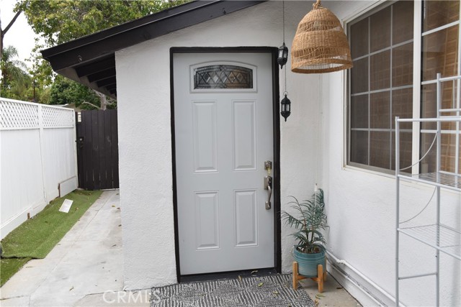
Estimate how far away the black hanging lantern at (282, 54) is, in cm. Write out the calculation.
Endpoints: (284, 42), (281, 68)
Actual size ≈ 24.7 cm
Size in the image = √((284 − 281)² + (68 − 42)²) = 26 px
Focal length ≈ 360 px
Distance from the camera = focal length × actual size / size in the image = 360 × 24.7 / 26 = 342.0 cm
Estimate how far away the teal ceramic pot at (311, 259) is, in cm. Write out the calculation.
Endpoints: (293, 258), (326, 258)
Actual size ≈ 30.0 cm
Size in the image = 326 − 293 = 33 px
Distance from the camera = focal length × actual size / size in the image = 360 × 30.0 / 33 = 327.3 cm
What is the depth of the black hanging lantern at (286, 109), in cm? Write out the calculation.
Endpoints: (285, 93), (285, 121)
Actual size ≈ 27.9 cm
Size in the image = 121 − 93 = 28 px
Distance from the camera = focal length × actual size / size in the image = 360 × 27.9 / 28 = 358.7 cm
